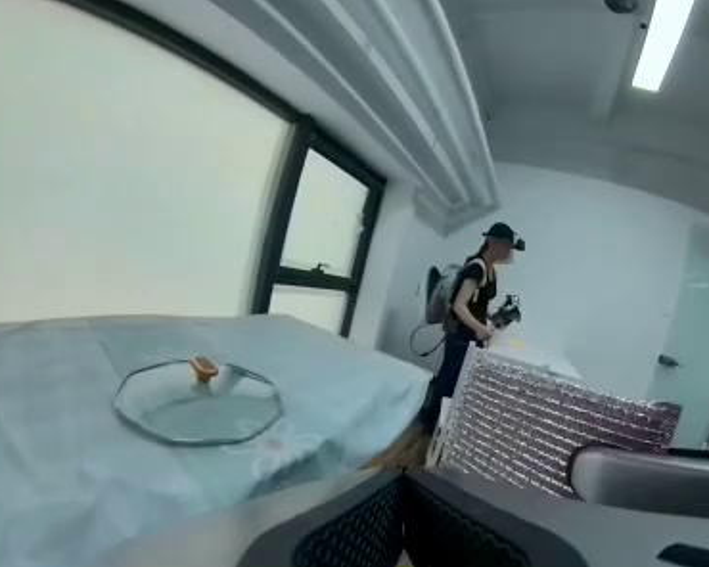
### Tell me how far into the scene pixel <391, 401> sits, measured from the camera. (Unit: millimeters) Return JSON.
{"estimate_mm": 740}

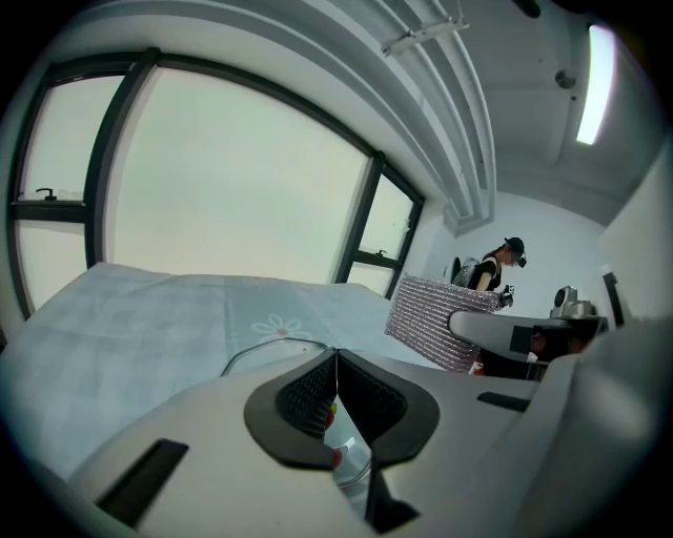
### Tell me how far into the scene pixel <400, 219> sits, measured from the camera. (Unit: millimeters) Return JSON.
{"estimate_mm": 1582}

